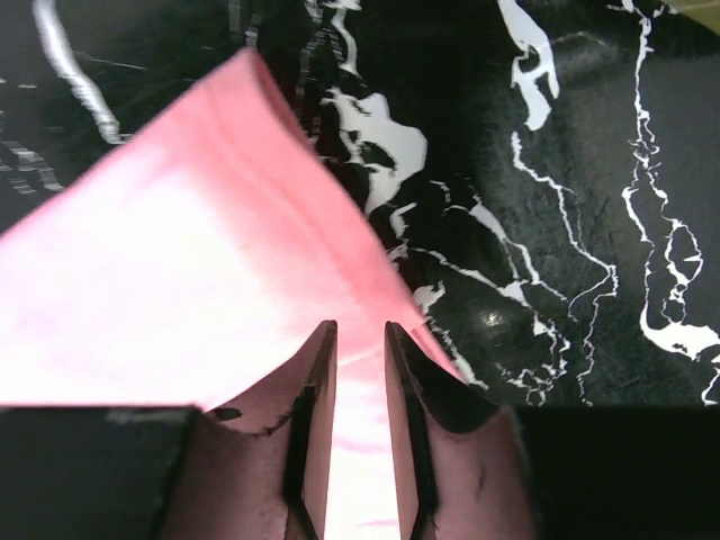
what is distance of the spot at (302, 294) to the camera 17.7 centimeters
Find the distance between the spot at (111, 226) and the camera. 17.3 centimeters
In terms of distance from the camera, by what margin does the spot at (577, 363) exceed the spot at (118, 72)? 3.0 centimeters
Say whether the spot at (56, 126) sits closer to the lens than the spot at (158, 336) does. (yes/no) yes
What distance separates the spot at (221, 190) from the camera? 16.1 centimeters
